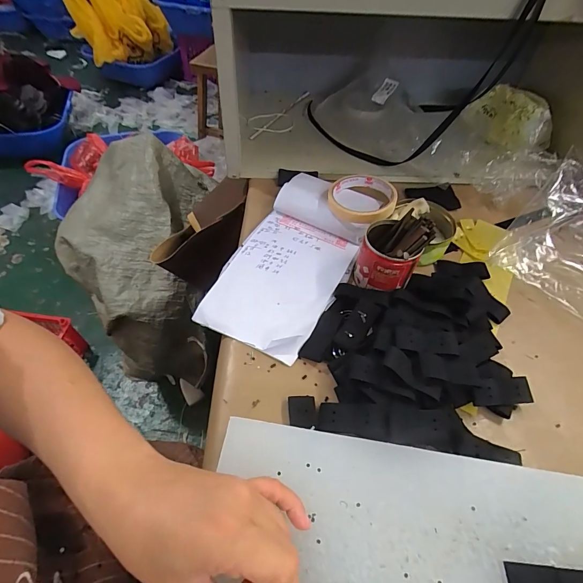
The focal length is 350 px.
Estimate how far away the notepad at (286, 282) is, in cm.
42.8
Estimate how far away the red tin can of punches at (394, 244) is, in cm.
38.9
